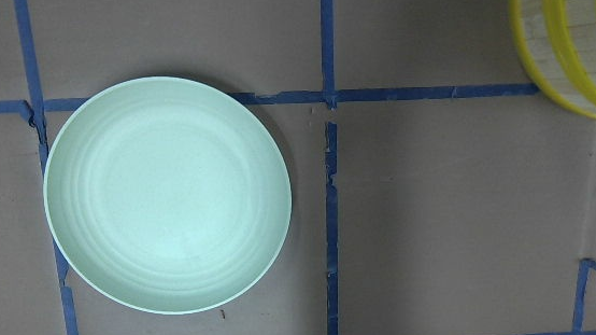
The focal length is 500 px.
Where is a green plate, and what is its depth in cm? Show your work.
Pixel: (168, 189)
Edges: (44, 195), (291, 195)
Apparent size = 291 - 44 = 247 px
Real size ≈ 19.8 cm
Distance from the camera = focal length * real size / apparent size = 500 * 19.8 / 247 = 40.1 cm
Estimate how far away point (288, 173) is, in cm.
43.5
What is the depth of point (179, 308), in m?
0.440
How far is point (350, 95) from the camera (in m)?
0.420
